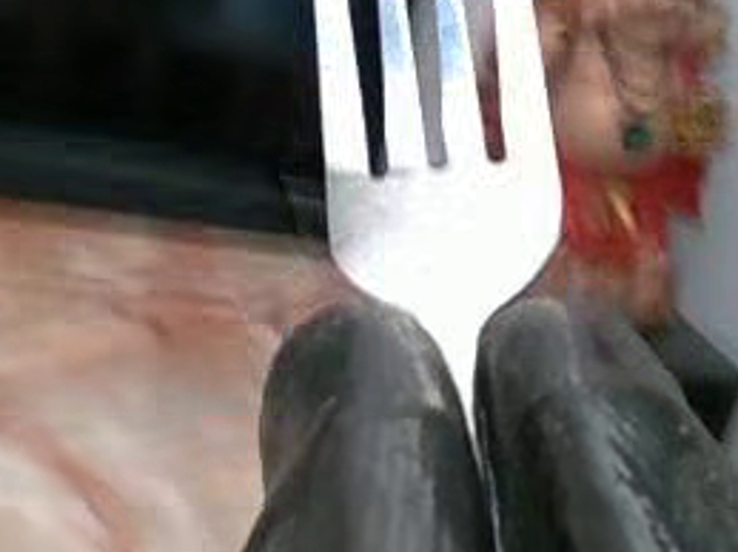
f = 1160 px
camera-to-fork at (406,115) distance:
5 inches.
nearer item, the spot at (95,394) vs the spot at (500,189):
The spot at (500,189).
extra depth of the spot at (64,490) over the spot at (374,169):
14 inches.
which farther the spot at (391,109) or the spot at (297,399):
The spot at (391,109).
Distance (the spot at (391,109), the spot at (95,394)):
19 inches.
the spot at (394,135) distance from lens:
5 inches.
